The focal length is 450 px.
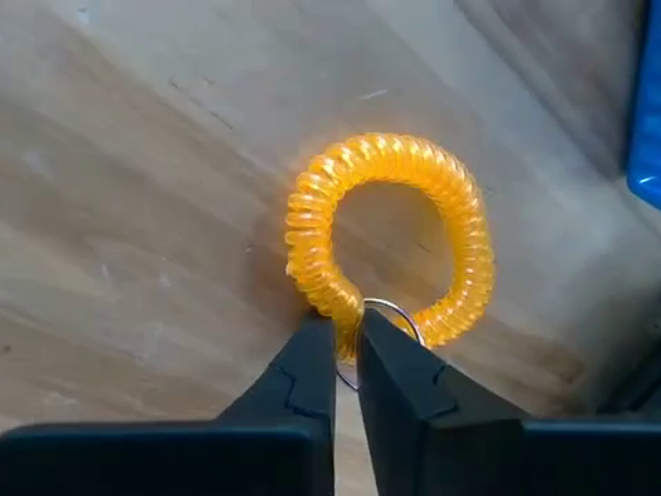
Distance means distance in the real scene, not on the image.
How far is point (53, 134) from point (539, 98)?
0.099 m

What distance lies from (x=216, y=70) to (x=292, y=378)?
54mm

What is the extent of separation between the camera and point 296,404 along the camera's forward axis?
61mm

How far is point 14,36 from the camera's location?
0.066 m

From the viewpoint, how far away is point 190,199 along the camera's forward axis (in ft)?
0.277

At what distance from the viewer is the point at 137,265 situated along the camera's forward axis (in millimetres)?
85

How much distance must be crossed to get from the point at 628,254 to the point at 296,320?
0.097 m

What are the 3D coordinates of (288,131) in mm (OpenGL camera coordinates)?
(-8, 22, -86)

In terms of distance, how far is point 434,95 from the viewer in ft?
0.305

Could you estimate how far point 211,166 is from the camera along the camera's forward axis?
0.273 feet

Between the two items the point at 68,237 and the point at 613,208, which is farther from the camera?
the point at 613,208

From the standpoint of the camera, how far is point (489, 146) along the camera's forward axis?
0.102m

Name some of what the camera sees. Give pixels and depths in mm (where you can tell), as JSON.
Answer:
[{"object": "yellow coil ring", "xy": [389, 236]}, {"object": "wooden table", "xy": [65, 207], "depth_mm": 77}]

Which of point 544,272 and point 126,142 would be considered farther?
point 544,272

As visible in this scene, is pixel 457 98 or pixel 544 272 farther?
pixel 544 272

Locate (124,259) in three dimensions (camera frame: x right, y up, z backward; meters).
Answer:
(-0.040, -0.002, -0.084)

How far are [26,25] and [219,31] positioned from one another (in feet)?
0.098

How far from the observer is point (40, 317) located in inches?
3.27
